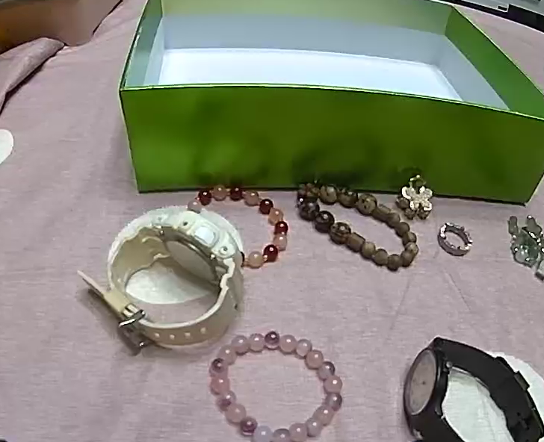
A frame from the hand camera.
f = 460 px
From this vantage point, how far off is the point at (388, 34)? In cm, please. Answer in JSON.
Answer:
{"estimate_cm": 41.9}
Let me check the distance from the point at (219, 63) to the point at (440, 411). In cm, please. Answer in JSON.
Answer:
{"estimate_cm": 33.6}
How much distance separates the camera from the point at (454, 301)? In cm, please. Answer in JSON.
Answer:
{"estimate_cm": 24.1}
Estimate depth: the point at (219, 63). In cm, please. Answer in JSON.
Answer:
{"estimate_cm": 39.8}
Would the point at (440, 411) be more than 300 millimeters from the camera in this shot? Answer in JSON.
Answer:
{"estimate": false}
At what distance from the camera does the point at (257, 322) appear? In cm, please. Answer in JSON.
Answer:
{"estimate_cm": 22.0}
